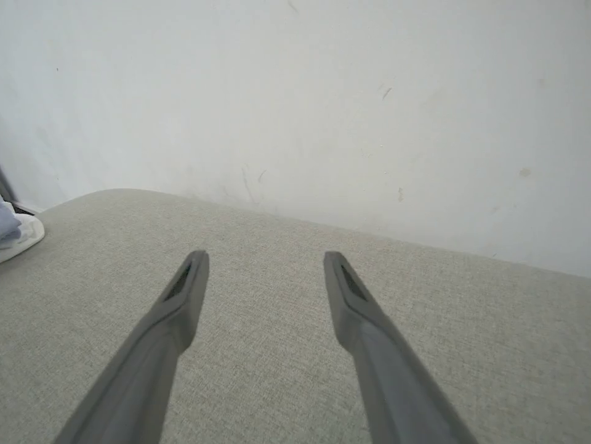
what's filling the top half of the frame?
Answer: It's a pale wall with a few scuffs and marks.
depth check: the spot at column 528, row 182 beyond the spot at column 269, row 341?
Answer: Yes.
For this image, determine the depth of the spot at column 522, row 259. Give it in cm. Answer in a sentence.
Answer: It's 38.8 cm away.
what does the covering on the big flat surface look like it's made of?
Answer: Woven grey fabric
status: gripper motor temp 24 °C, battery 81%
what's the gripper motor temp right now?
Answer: 24 °C
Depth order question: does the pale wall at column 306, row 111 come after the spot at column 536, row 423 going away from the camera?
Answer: Yes.
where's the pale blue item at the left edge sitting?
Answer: It's on a white-edged item at the far left of the grey surface.
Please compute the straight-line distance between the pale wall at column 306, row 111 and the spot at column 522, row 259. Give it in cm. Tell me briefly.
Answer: ~33.0 cm
